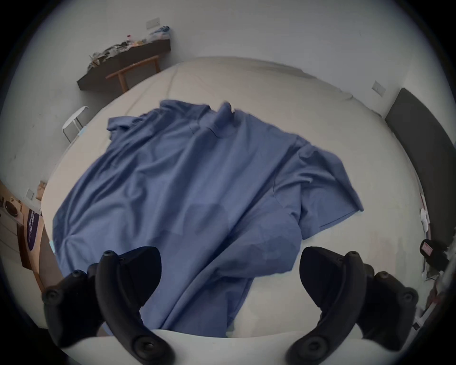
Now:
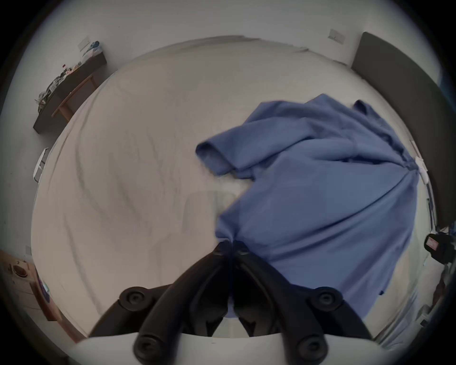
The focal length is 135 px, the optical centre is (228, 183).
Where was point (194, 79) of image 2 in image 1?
[279, 86]
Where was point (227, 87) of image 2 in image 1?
[312, 106]
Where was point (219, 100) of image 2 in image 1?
[311, 116]
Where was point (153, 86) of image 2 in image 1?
[237, 77]
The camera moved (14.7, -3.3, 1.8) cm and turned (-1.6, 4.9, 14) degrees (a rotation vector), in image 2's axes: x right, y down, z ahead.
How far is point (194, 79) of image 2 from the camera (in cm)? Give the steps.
Match in image 1: (279, 86)
Lens distortion: too large to triangulate
Depth ≈ 30.6 cm
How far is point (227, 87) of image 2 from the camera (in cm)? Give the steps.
Match in image 1: (312, 106)
Lens distortion: too large to triangulate
Depth ≈ 27.5 cm
